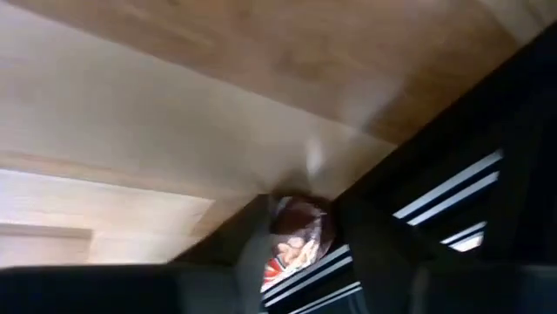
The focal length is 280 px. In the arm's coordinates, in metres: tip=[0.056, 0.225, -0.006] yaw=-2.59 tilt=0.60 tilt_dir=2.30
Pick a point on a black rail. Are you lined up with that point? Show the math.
Black rail: at (418, 188)
Going straight down, the gripper lands at: (311, 205)
Offset right in the picture ≈ 0.032 m
Offset up in the picture ≈ 0.020 m
Picture right, in the arm's axes = (cos(yaw), sin(yaw)) = (cos(-2.59), sin(-2.59)) = (-0.852, -0.524)
Picture up, in the arm's axes = (-sin(yaw), cos(yaw)) = (0.524, -0.852)
Move = offset right × picture right + offset up × picture up = 0.032 × (-0.852, -0.524) + 0.020 × (0.524, -0.852) = (-0.017, -0.034) m
New position = tip + move = (0.056, 0.225) + (-0.017, -0.034) = (0.039, 0.191) m
Length of the move = √((-0.017)² + (-0.034)²) = 0.038 m
Lined up (within 0.02 m)? 0.038 ≥ 0.02, so no
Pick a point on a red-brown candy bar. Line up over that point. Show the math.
Red-brown candy bar: at (296, 237)
Going straight down, the gripper lands at: (311, 205)
Offset right in the picture ≈ -0.007 m
Offset up in the picture ≈ 0.002 m
Picture right, in the arm's axes = (cos(yaw), sin(yaw)) = (cos(-2.59), sin(-2.59)) = (-0.852, -0.524)
Picture up, in the arm's axes = (-sin(yaw), cos(yaw)) = (0.524, -0.852)
Move = offset right × picture right + offset up × picture up = -0.007 × (-0.852, -0.524) + 0.002 × (0.524, -0.852) = (0.007, 0.002) m
New position = tip + move = (0.056, 0.225) + (0.007, 0.002) = (0.063, 0.227) m
Length of the move = √(0.007² + 0.002²) = 0.007 m
Already lined up (within 0.02 m)? 0.007 < 0.02, so yes
